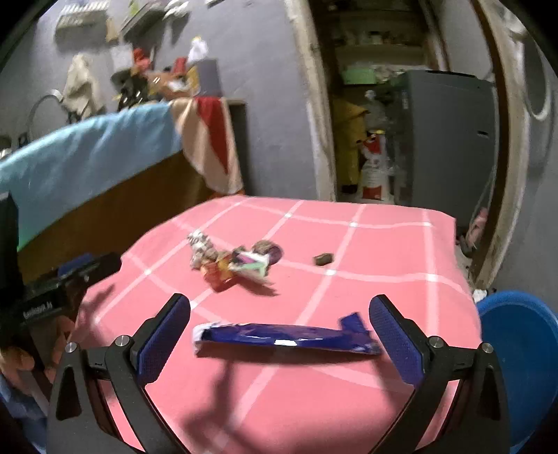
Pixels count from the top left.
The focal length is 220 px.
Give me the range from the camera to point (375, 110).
Roughly 1.229 metres

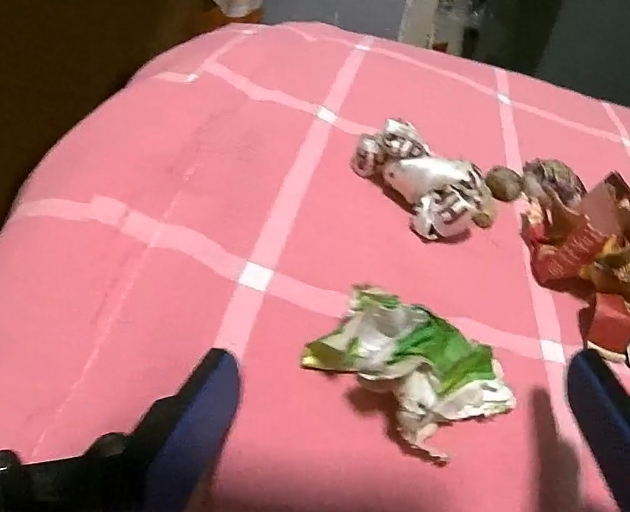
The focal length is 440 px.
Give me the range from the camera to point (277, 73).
Roughly 0.225 metres

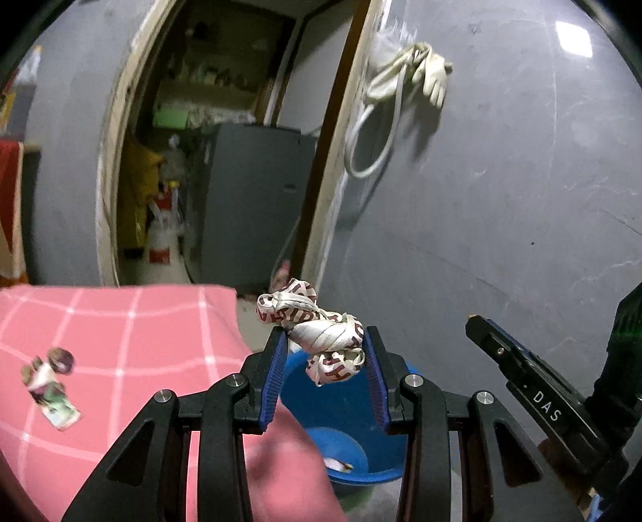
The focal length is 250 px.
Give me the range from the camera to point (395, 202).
Roughly 0.756 metres

